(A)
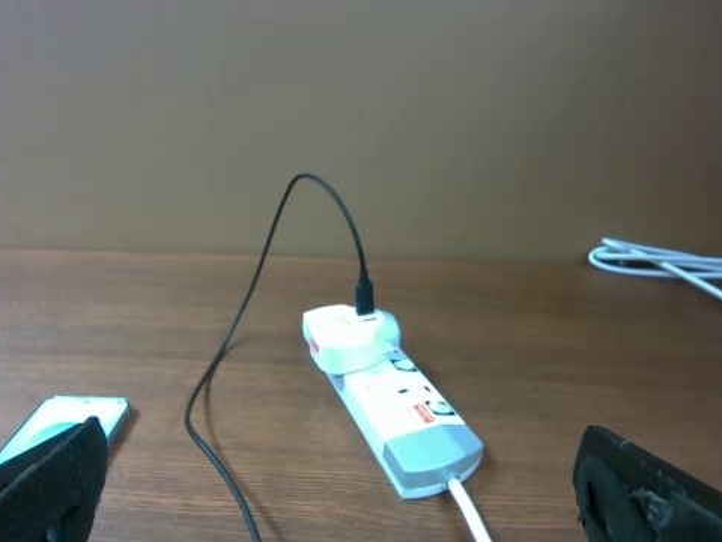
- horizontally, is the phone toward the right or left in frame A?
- left
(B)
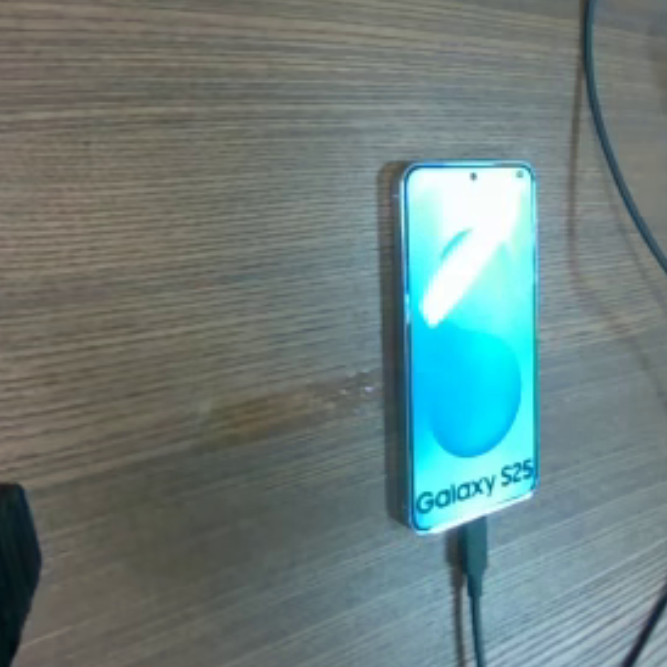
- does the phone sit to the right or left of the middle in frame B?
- right
